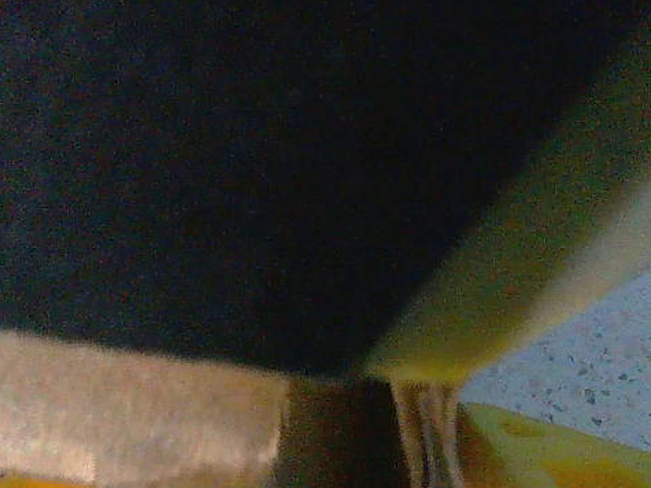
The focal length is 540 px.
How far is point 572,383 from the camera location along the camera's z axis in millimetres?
181

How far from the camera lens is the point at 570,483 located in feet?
0.24

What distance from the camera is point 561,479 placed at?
72 millimetres

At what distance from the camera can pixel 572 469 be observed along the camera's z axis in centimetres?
7.2

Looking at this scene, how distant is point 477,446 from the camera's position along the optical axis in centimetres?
7.9

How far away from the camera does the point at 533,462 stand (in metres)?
0.07
